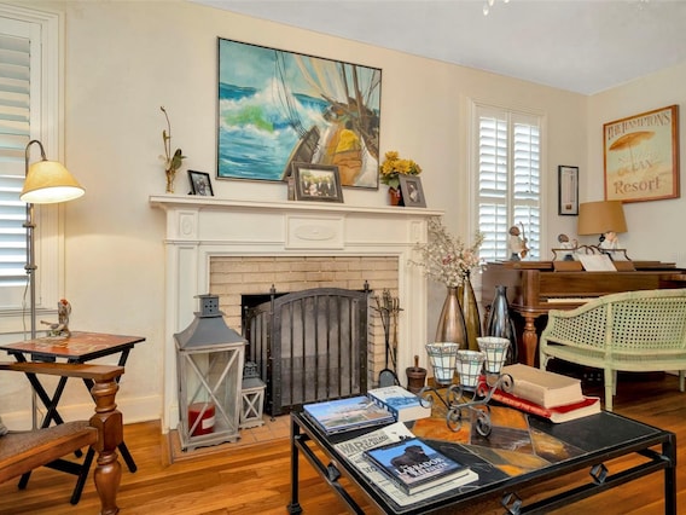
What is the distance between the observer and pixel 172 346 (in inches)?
91.0

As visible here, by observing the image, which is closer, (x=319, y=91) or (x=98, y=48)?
(x=98, y=48)

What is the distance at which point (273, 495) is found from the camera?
69.3 inches

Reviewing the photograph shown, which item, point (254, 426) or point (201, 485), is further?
point (254, 426)

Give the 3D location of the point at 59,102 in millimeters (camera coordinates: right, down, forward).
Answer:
(-1627, -891, 2260)

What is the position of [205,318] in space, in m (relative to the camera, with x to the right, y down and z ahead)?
(-0.75, 0.33, 2.17)

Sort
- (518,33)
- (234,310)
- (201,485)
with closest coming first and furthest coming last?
(201,485) < (234,310) < (518,33)

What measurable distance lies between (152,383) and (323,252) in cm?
138

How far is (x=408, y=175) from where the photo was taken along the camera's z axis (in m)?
3.13

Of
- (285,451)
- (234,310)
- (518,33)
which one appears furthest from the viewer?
(518,33)

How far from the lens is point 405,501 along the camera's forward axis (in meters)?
1.01

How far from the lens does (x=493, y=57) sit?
3.39 meters

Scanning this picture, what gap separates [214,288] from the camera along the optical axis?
2.51m

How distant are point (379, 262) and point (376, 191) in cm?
58

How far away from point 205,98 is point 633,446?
2.78m

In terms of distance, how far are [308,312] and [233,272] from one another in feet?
1.86

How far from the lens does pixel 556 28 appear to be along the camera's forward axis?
9.77 feet

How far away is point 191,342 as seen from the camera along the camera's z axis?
2086 mm

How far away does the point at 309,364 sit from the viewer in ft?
9.00

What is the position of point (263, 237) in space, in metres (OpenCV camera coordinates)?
(-0.51, -0.13, 2.56)

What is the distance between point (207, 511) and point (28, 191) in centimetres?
164

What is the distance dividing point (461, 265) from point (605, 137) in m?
2.31

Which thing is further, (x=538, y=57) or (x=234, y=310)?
(x=538, y=57)
